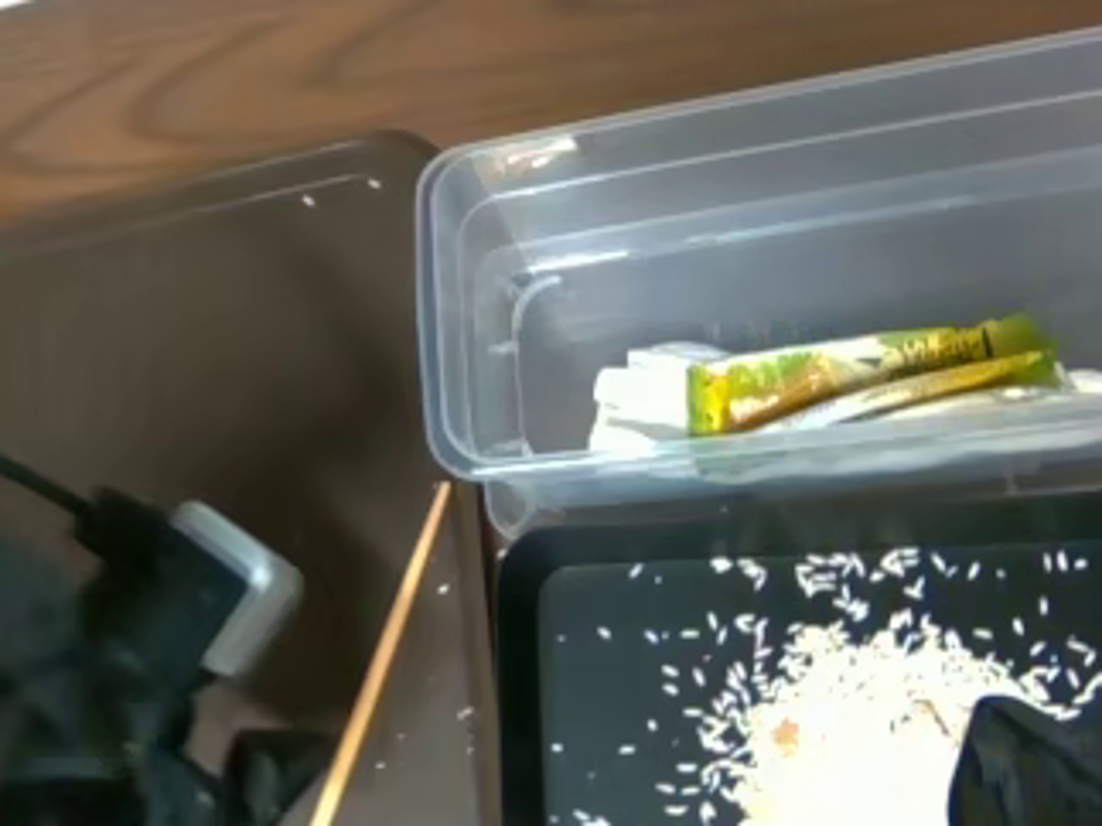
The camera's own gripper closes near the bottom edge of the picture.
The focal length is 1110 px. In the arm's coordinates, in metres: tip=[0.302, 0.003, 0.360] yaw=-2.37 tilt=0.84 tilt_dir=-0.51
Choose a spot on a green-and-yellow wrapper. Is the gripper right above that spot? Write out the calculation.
Green-and-yellow wrapper: at (762, 387)
Spot straight below the gripper: (690, 808)
Error right in the image ~ 0.043 m
Error up in the image ~ 0.152 m
Image right, in the arm's axes = (cos(yaw), sin(yaw)) = (cos(-2.37), sin(-2.37)) = (-0.717, -0.697)
Image up, in the arm's axes = (-sin(yaw), cos(yaw)) = (0.697, -0.717)
Move = error right * image right + error up * image up = 0.043 * (-0.717, -0.697) + 0.152 * (0.697, -0.717) = (0.075, -0.139) m
New position = tip + move = (0.302, 0.003) + (0.075, -0.139) = (0.377, -0.136) m
Length of the move = sqrt(0.075**2 + (-0.139)**2) = 0.158 m
Lined up (within 0.02 m)? 0.158 >= 0.02, so no
